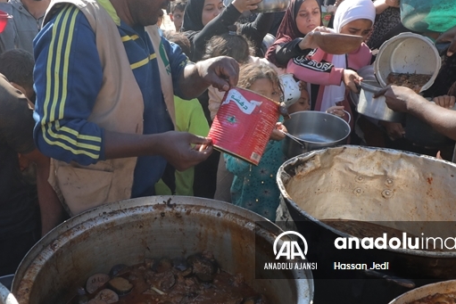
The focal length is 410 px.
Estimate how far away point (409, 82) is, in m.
2.900
